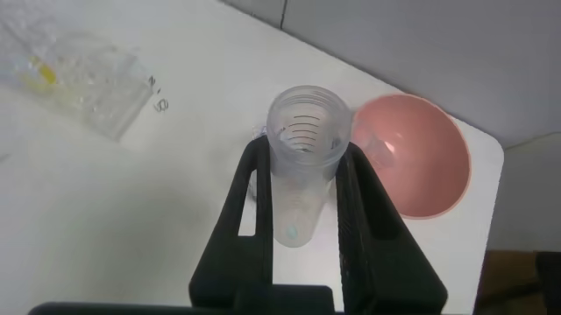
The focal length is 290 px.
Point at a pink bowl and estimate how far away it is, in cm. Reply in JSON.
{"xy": [408, 136], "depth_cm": 37.6}
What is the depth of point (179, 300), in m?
0.31
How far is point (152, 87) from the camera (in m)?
0.38
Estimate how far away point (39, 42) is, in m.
0.37
